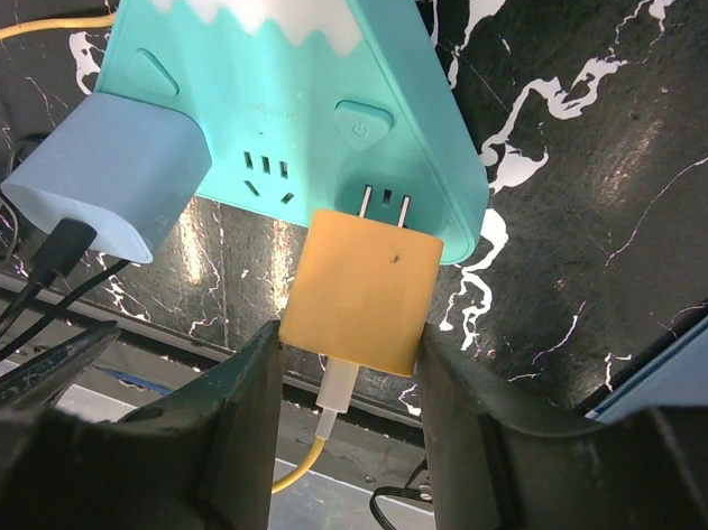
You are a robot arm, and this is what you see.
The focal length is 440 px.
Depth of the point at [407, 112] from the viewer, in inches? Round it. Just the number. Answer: 5
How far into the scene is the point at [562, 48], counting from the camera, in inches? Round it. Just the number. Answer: 5
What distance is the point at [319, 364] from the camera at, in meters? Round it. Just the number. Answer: 0.29
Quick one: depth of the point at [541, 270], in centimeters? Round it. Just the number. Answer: 19
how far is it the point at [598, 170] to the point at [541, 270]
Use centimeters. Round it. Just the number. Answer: 5
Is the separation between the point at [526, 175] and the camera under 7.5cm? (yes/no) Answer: No
